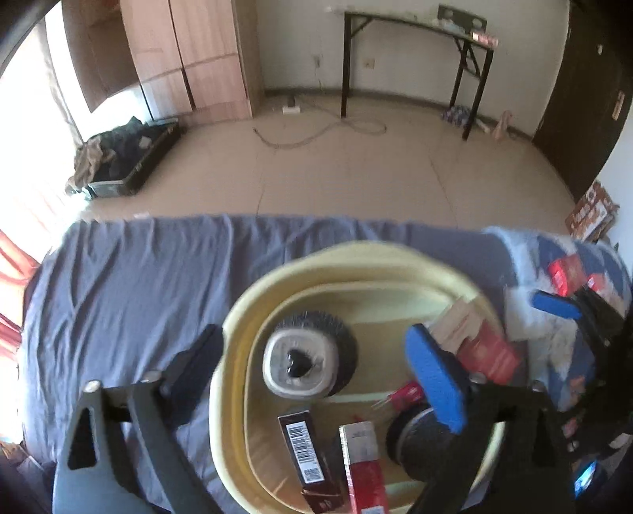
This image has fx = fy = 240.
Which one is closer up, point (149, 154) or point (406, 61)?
point (149, 154)

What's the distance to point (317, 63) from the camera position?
122 cm

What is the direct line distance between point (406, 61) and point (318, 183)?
121 cm

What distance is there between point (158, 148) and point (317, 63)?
113 cm

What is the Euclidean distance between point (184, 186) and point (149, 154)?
34 cm

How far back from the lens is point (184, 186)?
94 cm

